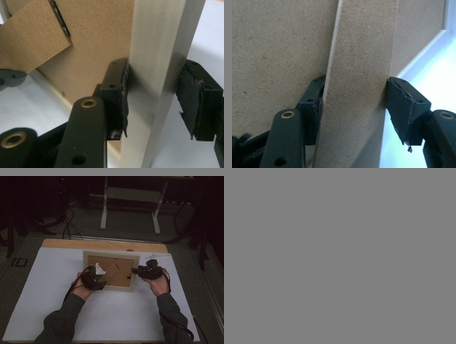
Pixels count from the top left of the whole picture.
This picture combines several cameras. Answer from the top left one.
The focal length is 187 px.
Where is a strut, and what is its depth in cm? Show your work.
Position in the image: (26, 40)
Edges: (6, 22), (36, 67)
Apparent size = sqrt((36 - 6)^2 + (67 - 22)^2) = 54 px
Real size ≈ 5.1 cm
Distance = focal length * real size / apparent size = 187 * 5.1 / 54 = 17.7 cm
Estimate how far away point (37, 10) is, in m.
0.163
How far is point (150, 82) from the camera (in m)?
0.088
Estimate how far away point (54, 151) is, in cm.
6.1
